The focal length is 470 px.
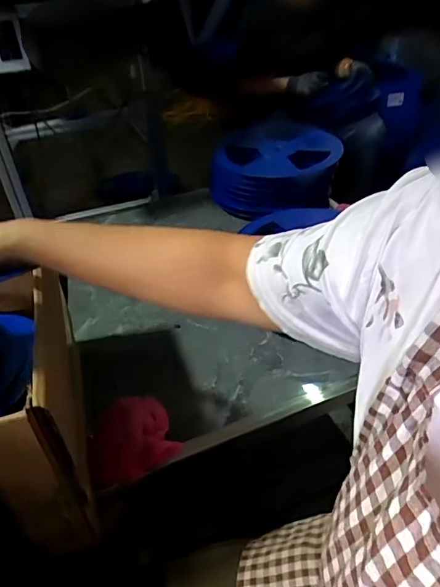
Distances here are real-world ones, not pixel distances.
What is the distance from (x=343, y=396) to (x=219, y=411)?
205 millimetres

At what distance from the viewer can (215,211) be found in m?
1.294

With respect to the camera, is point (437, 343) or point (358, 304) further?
point (358, 304)

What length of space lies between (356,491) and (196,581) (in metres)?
0.350

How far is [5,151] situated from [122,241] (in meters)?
1.668

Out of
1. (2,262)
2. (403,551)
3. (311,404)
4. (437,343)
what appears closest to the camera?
(403,551)

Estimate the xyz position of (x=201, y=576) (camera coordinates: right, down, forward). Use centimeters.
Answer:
(-2.2, 32.5, 54.3)

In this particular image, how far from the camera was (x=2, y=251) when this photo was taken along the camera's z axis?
42.3cm

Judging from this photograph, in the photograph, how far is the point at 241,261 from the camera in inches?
16.58

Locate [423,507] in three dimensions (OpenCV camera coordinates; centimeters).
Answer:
(8.7, 9.2, 20.3)

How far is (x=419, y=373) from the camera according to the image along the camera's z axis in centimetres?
25.1

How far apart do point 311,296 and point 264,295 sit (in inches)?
2.14

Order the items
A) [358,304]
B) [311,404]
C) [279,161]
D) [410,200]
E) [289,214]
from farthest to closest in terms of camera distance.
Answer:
[279,161]
[289,214]
[311,404]
[358,304]
[410,200]

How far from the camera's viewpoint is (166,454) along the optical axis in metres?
0.668

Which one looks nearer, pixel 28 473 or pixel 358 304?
pixel 358 304

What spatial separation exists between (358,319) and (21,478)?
0.364 metres

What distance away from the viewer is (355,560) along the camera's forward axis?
0.808 feet

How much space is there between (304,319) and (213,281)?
0.105 metres

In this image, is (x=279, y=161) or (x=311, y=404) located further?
(x=279, y=161)

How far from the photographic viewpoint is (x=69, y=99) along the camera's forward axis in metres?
2.533

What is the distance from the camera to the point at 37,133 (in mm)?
1752

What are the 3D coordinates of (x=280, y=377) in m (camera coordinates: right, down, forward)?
(0.103, 0.144, 0.807)

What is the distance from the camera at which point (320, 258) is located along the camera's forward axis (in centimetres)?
31.5
